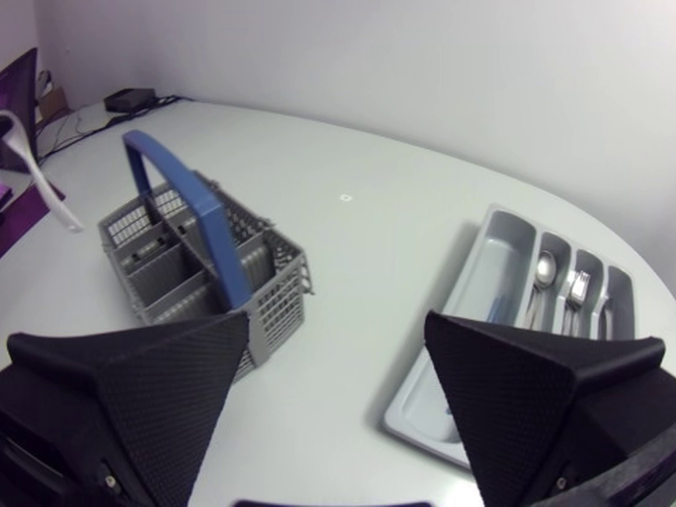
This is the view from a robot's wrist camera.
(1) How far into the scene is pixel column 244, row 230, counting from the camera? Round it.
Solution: Looks like 0.33 m.
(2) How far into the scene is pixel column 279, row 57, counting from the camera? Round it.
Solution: Looks like 0.70 m.
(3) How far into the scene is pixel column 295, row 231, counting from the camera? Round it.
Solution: Looks like 0.48 m.
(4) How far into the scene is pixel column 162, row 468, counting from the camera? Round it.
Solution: Looks like 0.05 m.
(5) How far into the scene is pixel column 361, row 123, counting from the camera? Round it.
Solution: Looks like 0.73 m.
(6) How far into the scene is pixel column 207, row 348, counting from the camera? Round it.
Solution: Looks like 0.08 m.
